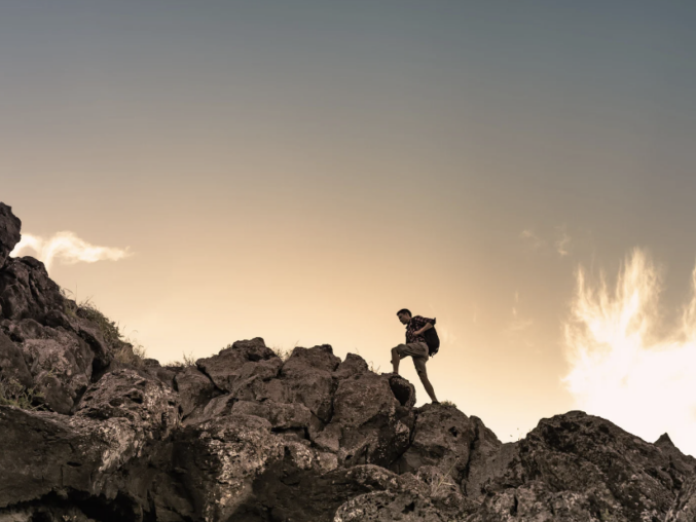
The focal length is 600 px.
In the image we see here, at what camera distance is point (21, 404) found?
15.4 m

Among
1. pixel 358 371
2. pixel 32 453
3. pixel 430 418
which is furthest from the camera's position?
pixel 358 371

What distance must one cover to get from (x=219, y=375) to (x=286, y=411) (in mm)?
3975

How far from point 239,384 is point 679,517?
45.6 feet

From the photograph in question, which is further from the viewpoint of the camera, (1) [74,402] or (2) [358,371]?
(2) [358,371]

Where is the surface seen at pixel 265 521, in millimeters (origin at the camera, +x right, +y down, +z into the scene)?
(-1279, 4057, 9279)

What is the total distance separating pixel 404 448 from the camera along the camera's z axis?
1622 cm

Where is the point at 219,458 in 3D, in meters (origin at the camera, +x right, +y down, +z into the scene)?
(-2.04, 3.14, 9.45)

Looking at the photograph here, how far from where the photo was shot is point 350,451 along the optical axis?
15.8 metres

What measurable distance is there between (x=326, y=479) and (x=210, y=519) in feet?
6.16

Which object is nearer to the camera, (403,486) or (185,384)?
(403,486)

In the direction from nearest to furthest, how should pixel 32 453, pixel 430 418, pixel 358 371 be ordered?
1. pixel 32 453
2. pixel 430 418
3. pixel 358 371

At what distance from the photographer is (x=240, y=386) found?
58.7 ft

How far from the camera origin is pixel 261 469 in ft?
31.5

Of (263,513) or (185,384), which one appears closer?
(263,513)

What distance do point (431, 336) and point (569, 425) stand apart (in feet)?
38.2

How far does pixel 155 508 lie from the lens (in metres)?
9.29

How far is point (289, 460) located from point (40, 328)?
1238cm

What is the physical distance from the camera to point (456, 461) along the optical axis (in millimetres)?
15439

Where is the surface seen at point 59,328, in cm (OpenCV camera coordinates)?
(-944, 220, 1948)

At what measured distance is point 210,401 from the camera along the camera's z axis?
18.5 metres

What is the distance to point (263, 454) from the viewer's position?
31.9 feet

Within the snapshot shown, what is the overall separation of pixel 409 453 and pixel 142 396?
8.38 m
